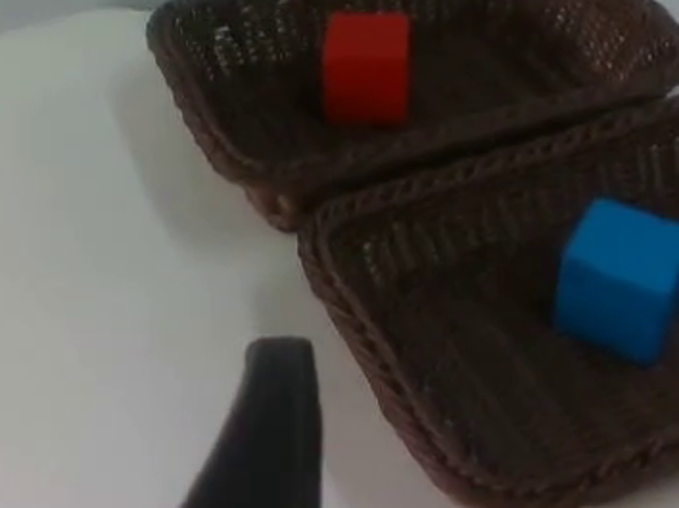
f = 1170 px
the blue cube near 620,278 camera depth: 21 in
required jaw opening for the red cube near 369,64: 2 in
